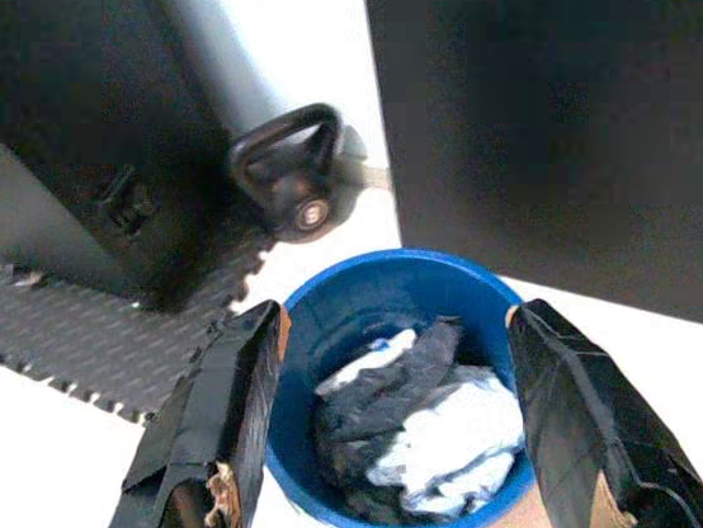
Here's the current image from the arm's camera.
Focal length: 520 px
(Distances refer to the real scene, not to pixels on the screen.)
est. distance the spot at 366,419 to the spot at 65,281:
73.6 centimeters.
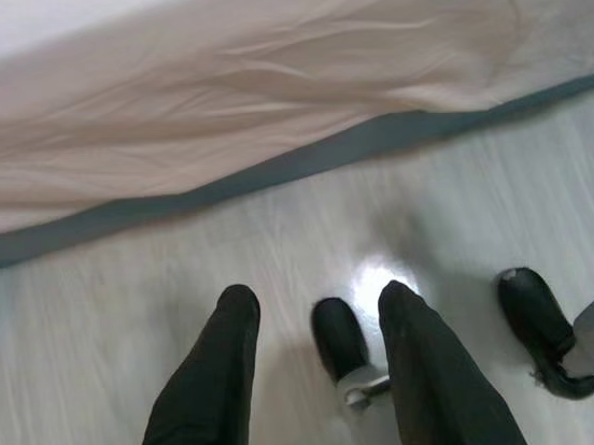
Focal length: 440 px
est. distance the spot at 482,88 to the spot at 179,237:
44.6 centimeters.
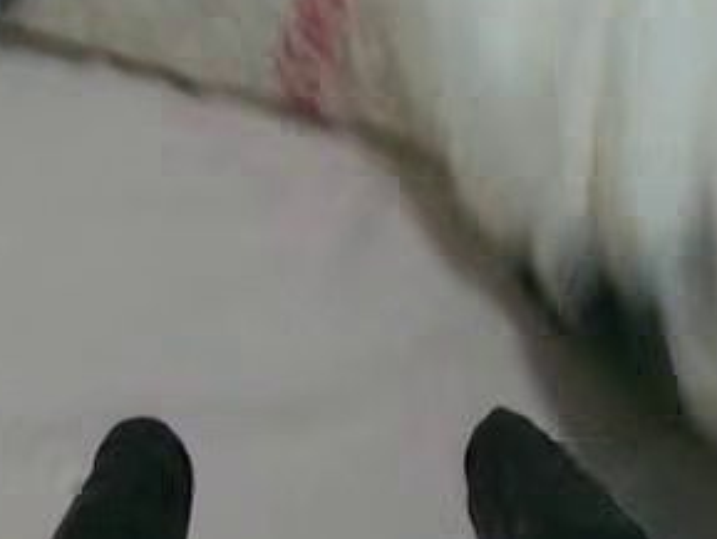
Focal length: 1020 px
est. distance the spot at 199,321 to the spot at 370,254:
6.4 centimeters.
